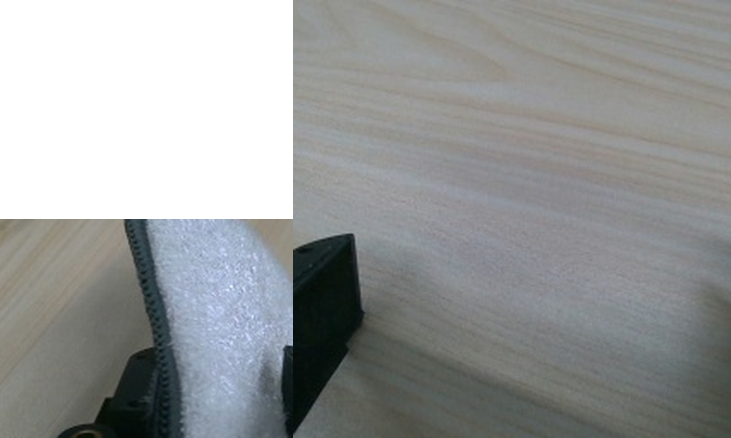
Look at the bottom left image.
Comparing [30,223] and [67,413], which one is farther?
[30,223]

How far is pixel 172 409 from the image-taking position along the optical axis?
0.285 ft

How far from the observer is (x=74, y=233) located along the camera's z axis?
0.607 feet

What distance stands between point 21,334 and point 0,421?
0.118 ft

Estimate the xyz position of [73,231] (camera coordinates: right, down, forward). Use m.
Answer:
(-0.034, -0.046, 0.185)

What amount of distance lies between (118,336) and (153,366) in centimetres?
6.8

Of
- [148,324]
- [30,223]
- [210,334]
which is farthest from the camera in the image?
[30,223]

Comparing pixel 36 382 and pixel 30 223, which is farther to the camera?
pixel 30 223

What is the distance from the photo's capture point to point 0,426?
0.14m

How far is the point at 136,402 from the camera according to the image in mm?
75

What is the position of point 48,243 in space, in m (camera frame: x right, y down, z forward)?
(-0.044, -0.039, 0.181)

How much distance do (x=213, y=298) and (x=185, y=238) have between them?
0.02m

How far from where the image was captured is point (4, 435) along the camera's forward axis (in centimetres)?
13.6

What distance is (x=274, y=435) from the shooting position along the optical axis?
95 mm

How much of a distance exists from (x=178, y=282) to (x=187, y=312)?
10 millimetres

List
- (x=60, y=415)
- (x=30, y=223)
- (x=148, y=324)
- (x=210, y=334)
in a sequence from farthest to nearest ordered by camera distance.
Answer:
(x=30, y=223) > (x=148, y=324) > (x=60, y=415) > (x=210, y=334)

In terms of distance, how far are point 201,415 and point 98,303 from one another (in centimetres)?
9.0

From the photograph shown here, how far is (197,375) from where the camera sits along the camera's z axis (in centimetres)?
9.4

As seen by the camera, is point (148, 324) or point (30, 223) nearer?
point (148, 324)

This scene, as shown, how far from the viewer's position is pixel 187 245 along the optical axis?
0.409ft

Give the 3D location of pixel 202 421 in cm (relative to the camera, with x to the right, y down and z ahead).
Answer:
(1.4, 2.3, 8.9)

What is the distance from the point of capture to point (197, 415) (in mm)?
89

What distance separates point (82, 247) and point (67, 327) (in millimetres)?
44
